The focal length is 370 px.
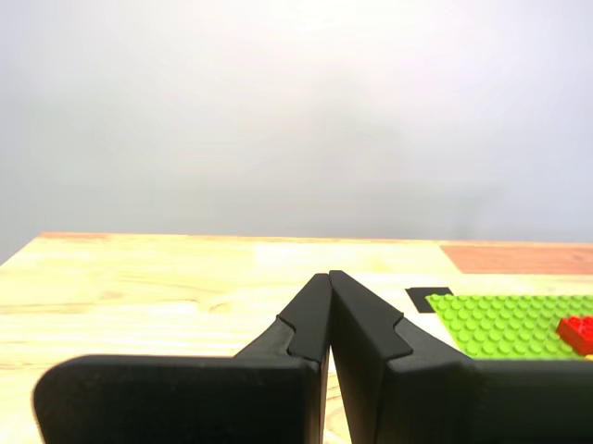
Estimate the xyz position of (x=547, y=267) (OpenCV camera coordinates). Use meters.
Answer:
(0.349, 0.064, 0.497)

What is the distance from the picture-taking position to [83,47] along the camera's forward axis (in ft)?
2.767

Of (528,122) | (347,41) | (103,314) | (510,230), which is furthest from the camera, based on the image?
(510,230)

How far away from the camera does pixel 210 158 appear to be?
987mm

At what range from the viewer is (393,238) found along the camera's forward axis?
114.2 cm

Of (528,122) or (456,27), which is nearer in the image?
(456,27)

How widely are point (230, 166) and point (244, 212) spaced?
5.67 inches

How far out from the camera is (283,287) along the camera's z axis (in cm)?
41.2

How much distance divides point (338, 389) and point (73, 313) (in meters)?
0.260

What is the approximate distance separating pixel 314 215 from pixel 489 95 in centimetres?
58.0

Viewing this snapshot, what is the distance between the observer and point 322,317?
0.244 ft

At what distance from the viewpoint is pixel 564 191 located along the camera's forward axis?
1.112 meters

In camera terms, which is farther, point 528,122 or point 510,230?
point 510,230

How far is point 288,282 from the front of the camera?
42.3 centimetres

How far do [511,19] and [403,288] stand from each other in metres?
0.855

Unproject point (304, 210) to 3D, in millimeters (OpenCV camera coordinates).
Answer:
(31, -32, 1081)

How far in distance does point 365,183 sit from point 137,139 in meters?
0.635

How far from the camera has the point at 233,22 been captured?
85.5 cm

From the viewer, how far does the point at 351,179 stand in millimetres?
1051

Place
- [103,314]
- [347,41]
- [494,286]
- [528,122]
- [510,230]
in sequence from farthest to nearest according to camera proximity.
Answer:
[510,230] → [528,122] → [347,41] → [494,286] → [103,314]

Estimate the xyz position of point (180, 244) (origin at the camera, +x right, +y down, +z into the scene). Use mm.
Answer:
(-152, 31, 488)

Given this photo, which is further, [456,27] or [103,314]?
[456,27]

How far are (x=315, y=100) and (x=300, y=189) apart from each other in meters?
0.248
